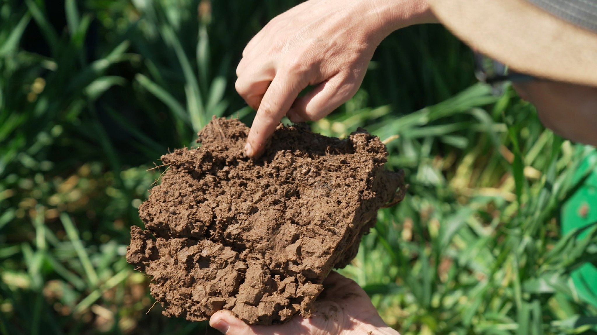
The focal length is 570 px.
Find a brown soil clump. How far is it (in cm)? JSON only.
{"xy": [258, 221], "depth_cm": 42.7}
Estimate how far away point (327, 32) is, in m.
0.424
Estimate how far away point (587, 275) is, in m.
0.640
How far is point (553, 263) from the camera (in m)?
0.592
